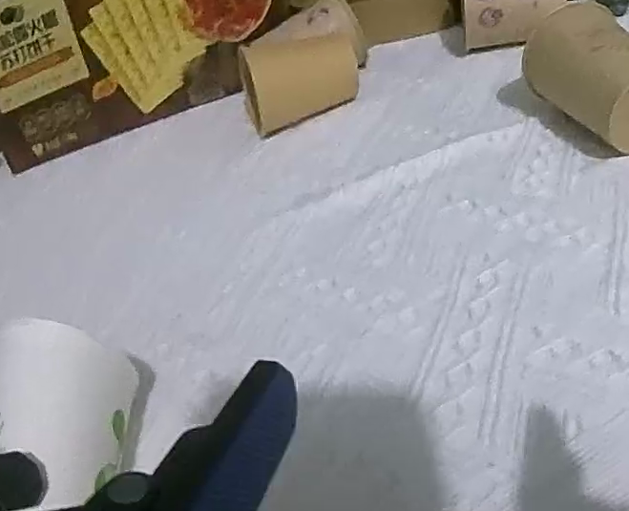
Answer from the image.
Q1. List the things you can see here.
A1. White cloth, printed food box, brown cups or tubes, white cup with green leaves, dark gripper.

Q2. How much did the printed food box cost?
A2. The photo doesn't show its price, so I can't tell.

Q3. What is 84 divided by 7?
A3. 12

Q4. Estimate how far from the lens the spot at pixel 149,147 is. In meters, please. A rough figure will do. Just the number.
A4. 0.50

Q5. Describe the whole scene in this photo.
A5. A white, textured cloth covers a surface, with a dark printed food box and several brown paper cups or tubes lying along the far edge. A white paper cup with green leaf markings is at the lower left. Dark gripper parts reach in from the bottom, casting shadows on the cloth.

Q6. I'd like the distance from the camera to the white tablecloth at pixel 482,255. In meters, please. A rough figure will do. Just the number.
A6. 0.27

